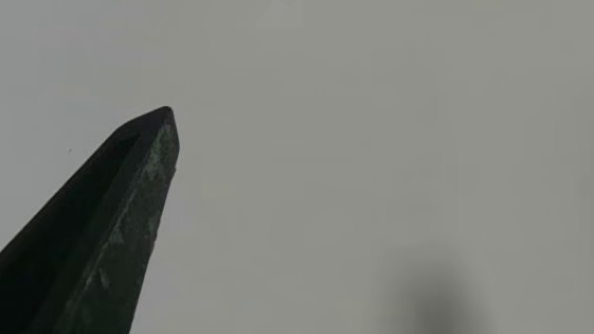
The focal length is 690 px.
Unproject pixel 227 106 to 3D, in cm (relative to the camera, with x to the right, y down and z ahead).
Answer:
(-2.6, -2.3, 26.1)

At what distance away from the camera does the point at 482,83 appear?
0.254 m

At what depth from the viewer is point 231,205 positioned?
230 mm

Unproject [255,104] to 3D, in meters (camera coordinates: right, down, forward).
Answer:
(-0.015, -0.024, 0.259)

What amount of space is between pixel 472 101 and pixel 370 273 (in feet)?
0.271

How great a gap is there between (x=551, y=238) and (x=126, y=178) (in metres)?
0.148

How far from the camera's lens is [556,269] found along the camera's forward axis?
199 mm

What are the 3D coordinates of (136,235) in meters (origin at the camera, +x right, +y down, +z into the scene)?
(-0.023, 0.010, 0.105)

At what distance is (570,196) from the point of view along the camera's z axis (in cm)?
21.6

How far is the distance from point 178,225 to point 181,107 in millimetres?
55

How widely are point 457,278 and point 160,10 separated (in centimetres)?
18.2

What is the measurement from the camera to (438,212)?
218mm

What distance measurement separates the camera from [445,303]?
0.197m

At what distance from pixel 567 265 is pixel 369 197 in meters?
0.065

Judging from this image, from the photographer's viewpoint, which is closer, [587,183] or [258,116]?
[587,183]

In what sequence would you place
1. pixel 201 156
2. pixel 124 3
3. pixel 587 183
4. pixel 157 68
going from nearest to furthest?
pixel 587 183 < pixel 201 156 < pixel 157 68 < pixel 124 3

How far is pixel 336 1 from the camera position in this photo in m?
0.297

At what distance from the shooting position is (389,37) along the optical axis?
10.90 inches

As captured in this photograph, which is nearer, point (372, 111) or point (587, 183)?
point (587, 183)

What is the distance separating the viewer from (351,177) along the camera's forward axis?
0.231 meters

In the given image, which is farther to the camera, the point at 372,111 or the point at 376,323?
the point at 372,111

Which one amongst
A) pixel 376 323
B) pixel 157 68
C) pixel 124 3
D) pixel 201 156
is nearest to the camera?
pixel 376 323

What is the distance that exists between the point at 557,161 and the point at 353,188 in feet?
0.230
